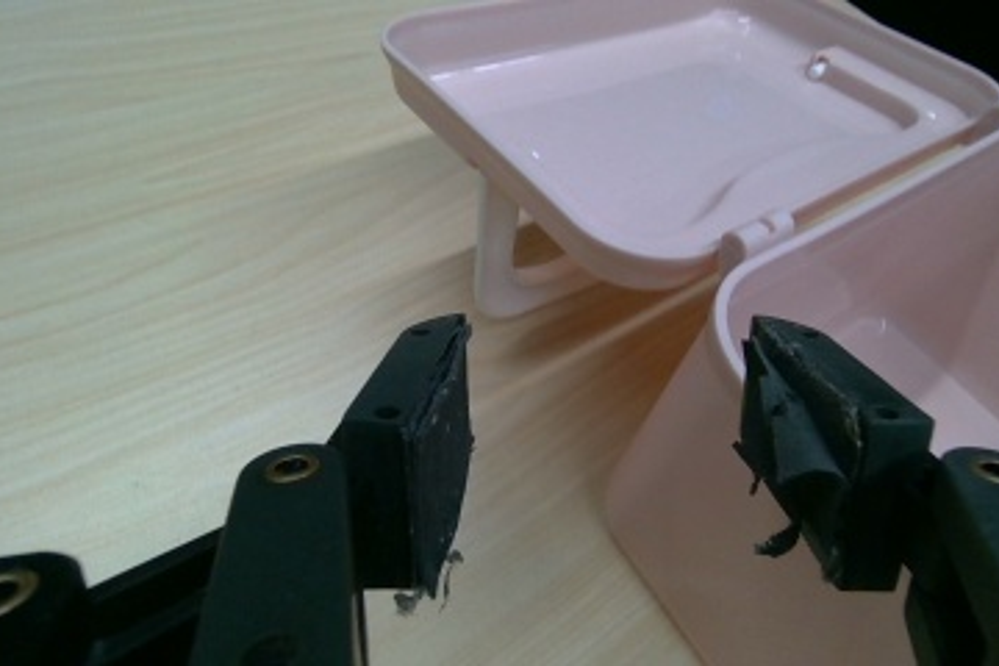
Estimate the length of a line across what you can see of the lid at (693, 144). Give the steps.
Real span ~ 18.8 cm
Edge pixels: (453, 144), (950, 144)
Span in the image = 950 - 453 = 497 px
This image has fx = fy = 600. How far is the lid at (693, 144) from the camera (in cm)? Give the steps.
Distance = focal length * real span / span in the image = 600 * 18.8 / 497 = 22.7 cm
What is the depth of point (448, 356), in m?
0.090
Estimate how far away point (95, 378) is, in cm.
23.0
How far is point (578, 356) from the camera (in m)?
0.278
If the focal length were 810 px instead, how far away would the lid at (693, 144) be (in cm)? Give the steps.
Distance = focal length * real span / span in the image = 810 * 18.8 / 497 = 30.6 cm
